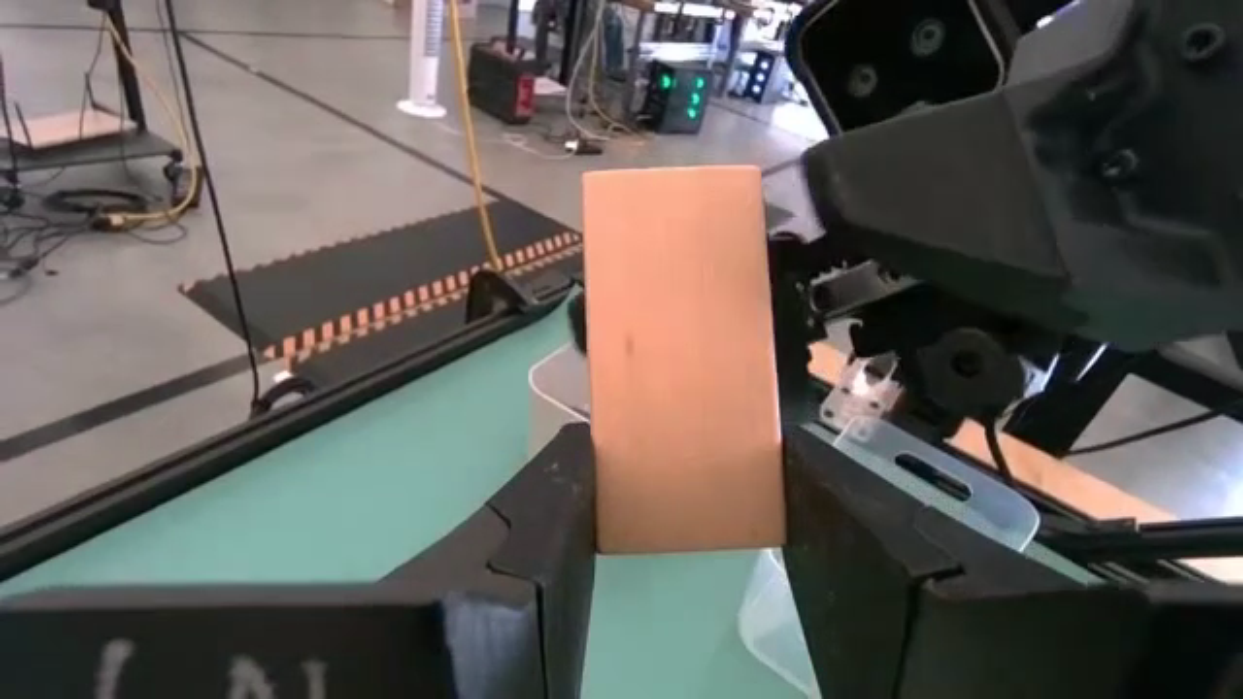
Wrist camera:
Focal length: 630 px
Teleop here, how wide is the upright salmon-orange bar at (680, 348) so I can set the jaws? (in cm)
2.9
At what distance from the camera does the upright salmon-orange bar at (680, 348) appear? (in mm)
99
